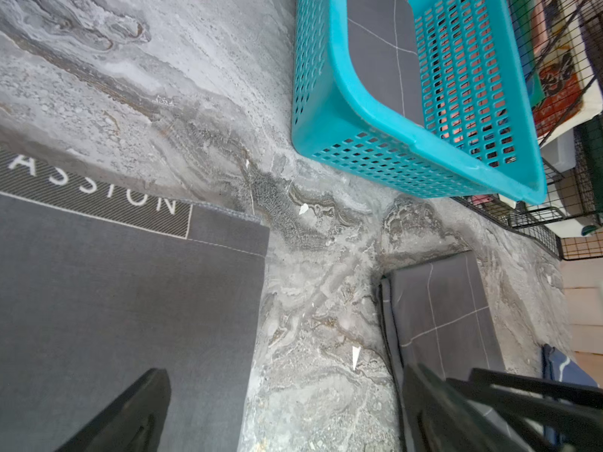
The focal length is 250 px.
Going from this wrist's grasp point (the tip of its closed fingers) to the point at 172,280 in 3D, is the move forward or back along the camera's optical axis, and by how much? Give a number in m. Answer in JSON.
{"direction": "forward", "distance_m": 0.048}

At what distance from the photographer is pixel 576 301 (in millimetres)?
530

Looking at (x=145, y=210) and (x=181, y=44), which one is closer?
(x=145, y=210)

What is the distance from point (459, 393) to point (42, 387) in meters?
0.27

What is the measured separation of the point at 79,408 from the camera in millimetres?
120

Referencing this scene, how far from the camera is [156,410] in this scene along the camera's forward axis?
0.279 feet

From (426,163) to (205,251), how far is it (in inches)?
6.82

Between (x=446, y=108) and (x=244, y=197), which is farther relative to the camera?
(x=446, y=108)

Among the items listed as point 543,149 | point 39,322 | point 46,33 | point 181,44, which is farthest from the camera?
point 543,149

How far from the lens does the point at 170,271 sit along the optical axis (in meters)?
0.14

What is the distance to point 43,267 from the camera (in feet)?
0.39

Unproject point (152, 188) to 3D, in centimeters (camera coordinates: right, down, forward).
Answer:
(-10.2, -2.4, 16.7)

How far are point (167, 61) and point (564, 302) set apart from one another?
0.72m

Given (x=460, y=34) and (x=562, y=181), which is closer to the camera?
(x=460, y=34)

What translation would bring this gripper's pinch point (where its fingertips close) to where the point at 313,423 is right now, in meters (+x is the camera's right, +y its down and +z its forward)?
(0.014, 0.090, 0.098)

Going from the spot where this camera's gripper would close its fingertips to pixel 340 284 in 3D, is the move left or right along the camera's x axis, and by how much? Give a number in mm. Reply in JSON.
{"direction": "right", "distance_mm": 40}

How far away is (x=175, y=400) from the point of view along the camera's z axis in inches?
5.33

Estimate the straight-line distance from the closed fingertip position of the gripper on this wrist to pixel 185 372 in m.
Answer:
0.08

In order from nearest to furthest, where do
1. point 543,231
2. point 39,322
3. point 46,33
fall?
point 39,322 < point 46,33 < point 543,231

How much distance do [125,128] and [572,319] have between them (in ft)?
2.55

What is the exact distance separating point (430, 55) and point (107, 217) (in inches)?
16.14

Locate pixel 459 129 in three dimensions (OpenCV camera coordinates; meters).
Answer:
(0.182, -0.104, 0.306)

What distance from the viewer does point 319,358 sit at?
0.21m

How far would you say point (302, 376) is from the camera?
0.20 metres

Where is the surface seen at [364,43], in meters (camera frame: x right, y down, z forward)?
(0.072, -0.199, 0.301)

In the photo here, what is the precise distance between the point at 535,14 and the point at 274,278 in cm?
40.3

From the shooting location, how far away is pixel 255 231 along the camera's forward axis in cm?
16.6
